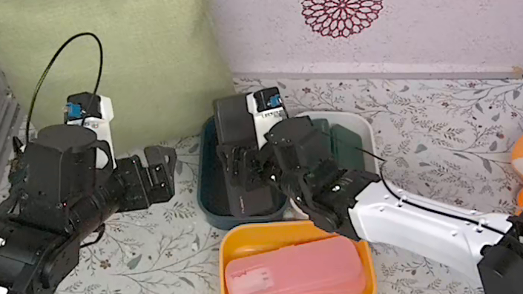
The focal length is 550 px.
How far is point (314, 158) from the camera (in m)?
0.687
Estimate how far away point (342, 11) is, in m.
1.172
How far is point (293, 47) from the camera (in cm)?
123.9
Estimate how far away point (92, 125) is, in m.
0.638
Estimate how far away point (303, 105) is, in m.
1.194
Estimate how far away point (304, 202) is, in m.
0.704
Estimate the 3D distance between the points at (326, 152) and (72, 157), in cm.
59.2
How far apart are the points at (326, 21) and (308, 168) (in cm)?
58.1
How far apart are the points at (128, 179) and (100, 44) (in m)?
0.159
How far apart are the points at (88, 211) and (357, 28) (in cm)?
80.7
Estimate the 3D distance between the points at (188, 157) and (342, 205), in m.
0.514
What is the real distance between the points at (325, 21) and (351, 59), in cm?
12.6
